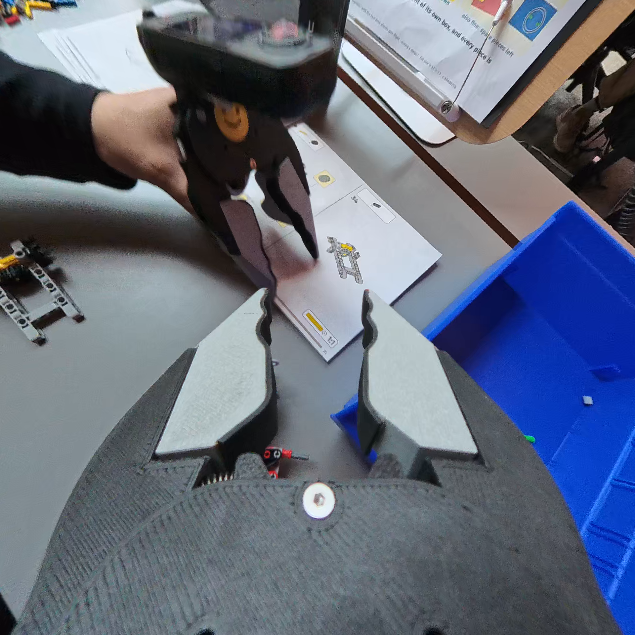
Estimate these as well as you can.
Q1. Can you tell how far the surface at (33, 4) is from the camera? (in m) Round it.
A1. 0.33m.

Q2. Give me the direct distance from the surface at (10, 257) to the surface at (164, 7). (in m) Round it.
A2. 0.40m.

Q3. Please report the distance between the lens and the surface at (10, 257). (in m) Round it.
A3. 0.23m.

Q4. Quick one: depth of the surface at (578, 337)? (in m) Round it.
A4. 0.31m.

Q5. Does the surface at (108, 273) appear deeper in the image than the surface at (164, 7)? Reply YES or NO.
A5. NO.

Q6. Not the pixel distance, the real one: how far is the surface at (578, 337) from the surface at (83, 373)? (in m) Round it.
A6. 0.52m.

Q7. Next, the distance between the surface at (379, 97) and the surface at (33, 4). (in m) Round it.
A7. 0.46m.

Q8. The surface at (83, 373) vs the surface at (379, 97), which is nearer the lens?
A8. The surface at (83, 373).

